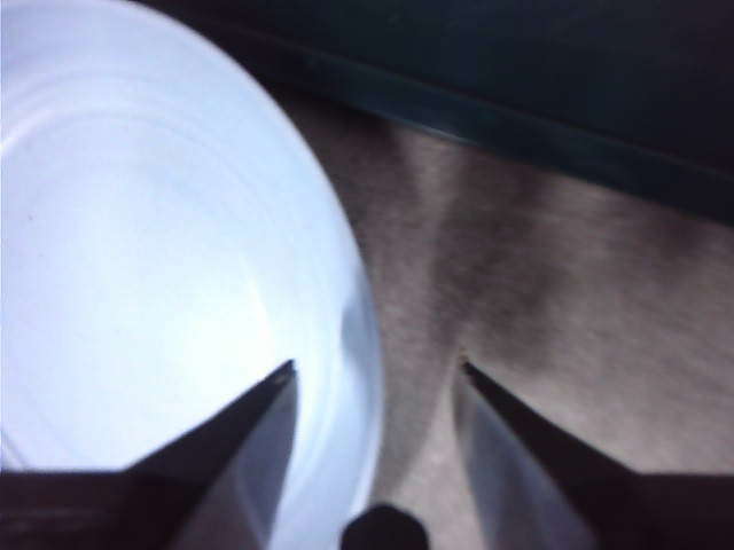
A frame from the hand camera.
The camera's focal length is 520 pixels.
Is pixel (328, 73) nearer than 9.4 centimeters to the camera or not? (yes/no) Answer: No.
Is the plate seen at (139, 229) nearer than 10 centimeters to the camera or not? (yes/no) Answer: No.
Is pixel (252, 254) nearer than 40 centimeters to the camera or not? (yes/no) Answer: Yes.
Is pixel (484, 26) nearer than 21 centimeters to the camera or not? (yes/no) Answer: Yes.
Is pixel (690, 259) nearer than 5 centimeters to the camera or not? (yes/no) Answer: No.
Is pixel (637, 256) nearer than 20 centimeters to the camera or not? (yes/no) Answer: Yes.
